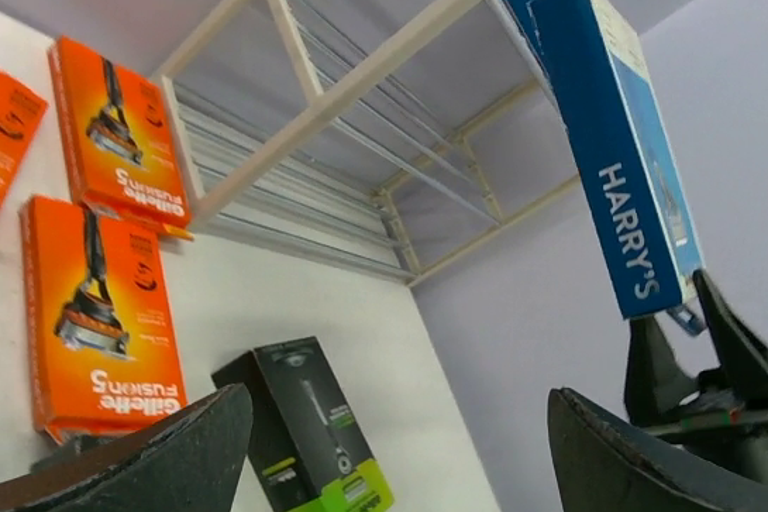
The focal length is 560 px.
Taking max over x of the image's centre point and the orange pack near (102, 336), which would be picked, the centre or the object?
The centre.
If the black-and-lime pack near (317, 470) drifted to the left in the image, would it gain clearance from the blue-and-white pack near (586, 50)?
Yes.
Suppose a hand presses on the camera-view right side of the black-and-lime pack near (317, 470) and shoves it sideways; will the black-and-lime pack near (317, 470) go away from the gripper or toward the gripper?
Away from the gripper.
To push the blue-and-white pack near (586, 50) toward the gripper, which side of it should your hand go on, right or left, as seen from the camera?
Right.
